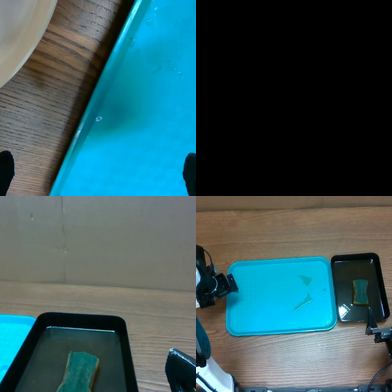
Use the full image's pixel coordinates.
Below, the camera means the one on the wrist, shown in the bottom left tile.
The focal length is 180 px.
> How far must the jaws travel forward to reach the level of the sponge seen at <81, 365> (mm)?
About 135 millimeters.
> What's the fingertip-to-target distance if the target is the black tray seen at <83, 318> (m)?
The fingertips are 0.298 meters from the black tray seen at <83, 318>.
